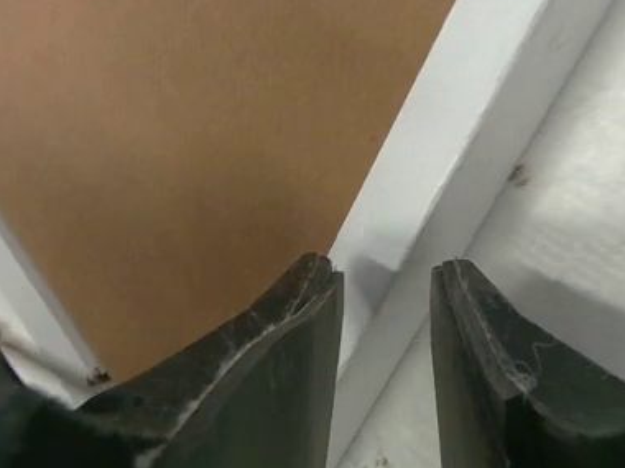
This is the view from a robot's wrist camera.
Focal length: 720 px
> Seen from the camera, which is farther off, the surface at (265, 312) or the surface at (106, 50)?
The surface at (106, 50) is the farther one.
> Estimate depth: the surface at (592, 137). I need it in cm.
14cm or so.
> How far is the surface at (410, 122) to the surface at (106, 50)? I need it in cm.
13cm or so.
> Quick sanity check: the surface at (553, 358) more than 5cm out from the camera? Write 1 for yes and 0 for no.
1
